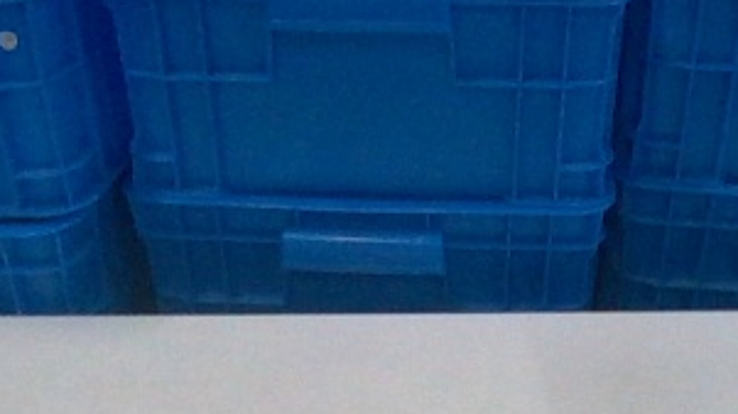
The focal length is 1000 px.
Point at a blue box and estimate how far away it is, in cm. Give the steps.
Pixel: (440, 64)
Edges: (116, 25), (619, 25)
Span in the image = 619 − 116 = 503 px
Real span ≈ 29.2 cm
Distance = focal length × real span / span in the image = 1000 × 29.2 / 503 = 58.1 cm
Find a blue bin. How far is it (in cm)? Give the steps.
Pixel: (221, 253)
Edges: (147, 252), (596, 256)
Span in the image = √((596 − 147)² + (256 − 252)²) = 449 px
Real span ≈ 29.6 cm
Distance = focal length × real span / span in the image = 1000 × 29.6 / 449 = 65.9 cm
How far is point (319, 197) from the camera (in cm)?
63.1
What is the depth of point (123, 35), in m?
0.58
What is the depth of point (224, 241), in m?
0.65
